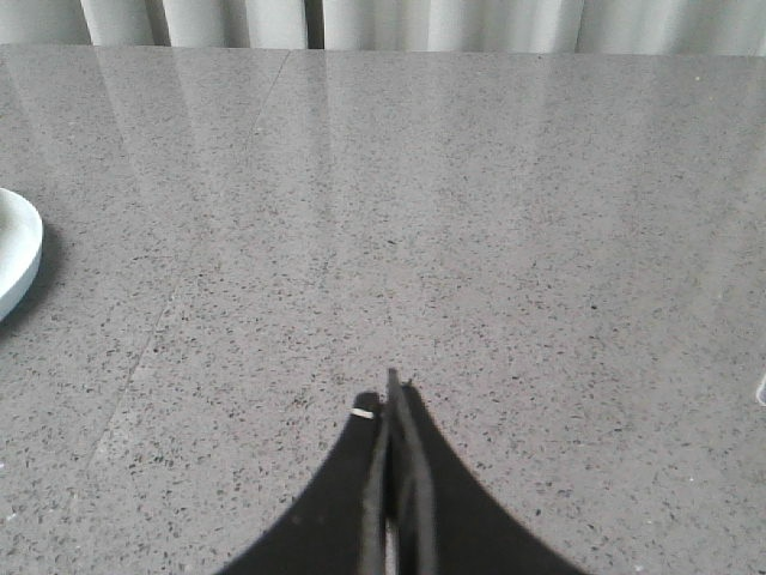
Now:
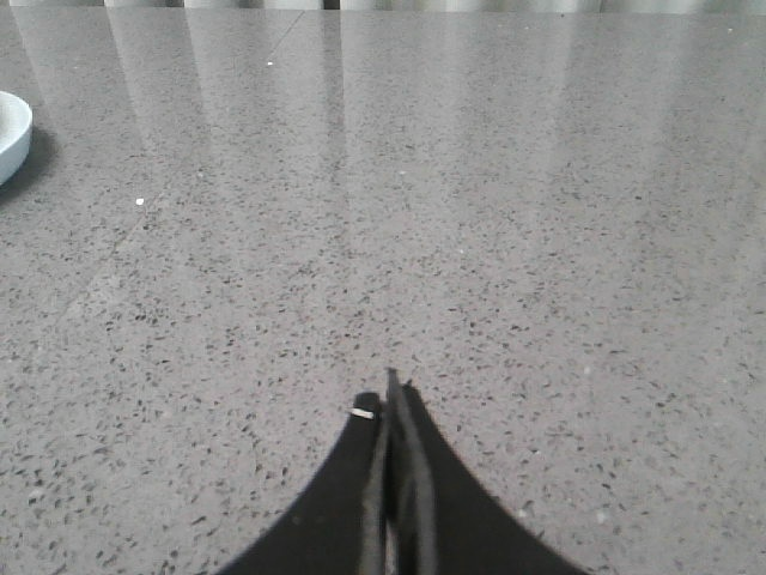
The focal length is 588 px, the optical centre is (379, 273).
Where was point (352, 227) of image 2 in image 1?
[340, 345]
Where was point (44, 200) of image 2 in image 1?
[60, 317]
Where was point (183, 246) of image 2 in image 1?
[191, 372]
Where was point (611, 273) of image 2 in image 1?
[565, 400]
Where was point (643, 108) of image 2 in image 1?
[606, 189]
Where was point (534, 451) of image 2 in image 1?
out of view
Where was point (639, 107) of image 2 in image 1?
[603, 187]
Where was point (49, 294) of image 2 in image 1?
[77, 432]
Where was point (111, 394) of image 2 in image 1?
[141, 547]
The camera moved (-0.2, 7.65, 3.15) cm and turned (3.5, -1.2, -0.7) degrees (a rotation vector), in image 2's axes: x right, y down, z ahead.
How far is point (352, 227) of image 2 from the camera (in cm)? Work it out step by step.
In image 1: (340, 345)
Lens distortion: small
Corrected for the turn = (340, 345) rotated by (-3.5, 1.2, 0.7) degrees = (351, 381)
Parallax in y = 381 − 227 = 154 px
Pixels from centre = 381 − 273 = 108 px
Depth = (focal length × move down − pixels from centre × move ahead) ÷ parallax = (588 × 7.65 − 108 × 3.15) ÷ 154 = (4498.2 − 340.2) ÷ 154 = 4158 ÷ 154 = 27.0 cm
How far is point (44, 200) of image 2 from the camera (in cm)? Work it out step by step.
In image 1: (60, 317)
Lens distortion: small
Corrected for the turn = (60, 317) rotated by (-3.5, 1.2, 0.7) degrees = (73, 349)
Parallax in y = 349 − 200 = 149 px
Pixels from centre = 349 − 273 = 76 px
Depth = (focal length × move down − pixels from centre × move ahead) ÷ parallax = (588 × 7.65 − 76 × 3.15) ÷ 149 = (4498.2 − 239.4) ÷ 149 = 4258.8 ÷ 149 = 28.6 cm
